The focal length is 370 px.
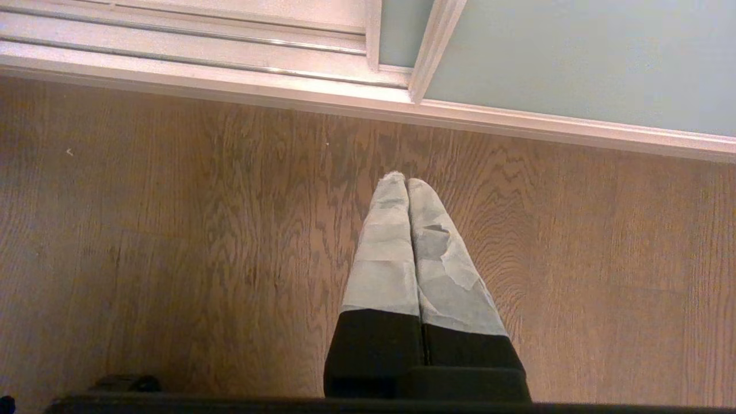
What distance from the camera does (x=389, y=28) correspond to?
1.294 feet

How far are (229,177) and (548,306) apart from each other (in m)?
0.54

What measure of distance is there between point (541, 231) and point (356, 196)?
0.30 m

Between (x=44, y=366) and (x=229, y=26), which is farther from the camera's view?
(x=44, y=366)

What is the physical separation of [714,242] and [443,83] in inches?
21.29

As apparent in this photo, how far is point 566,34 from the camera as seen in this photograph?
30.6 cm

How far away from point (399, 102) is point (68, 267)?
1.840ft

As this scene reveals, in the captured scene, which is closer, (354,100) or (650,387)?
(354,100)

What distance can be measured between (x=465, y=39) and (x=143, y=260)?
545 millimetres

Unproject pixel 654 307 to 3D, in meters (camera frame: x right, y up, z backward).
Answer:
(0.460, -0.160, -0.588)

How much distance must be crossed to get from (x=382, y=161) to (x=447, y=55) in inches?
9.21

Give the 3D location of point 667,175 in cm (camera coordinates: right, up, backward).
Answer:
(48.4, 5.3, -59.1)

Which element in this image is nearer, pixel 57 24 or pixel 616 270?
pixel 57 24

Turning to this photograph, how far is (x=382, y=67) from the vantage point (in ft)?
1.63

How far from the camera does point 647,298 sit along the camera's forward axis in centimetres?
58.8

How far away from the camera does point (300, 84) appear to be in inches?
20.26

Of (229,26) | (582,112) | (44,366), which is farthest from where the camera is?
(44,366)

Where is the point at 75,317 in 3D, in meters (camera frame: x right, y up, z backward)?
(-0.450, -0.169, -0.562)

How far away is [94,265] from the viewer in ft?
1.85

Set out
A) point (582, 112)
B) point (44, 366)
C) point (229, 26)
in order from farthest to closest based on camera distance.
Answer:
1. point (44, 366)
2. point (229, 26)
3. point (582, 112)

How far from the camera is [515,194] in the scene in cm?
58.2

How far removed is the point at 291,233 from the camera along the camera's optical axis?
0.57 m

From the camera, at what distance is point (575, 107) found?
45.7 cm
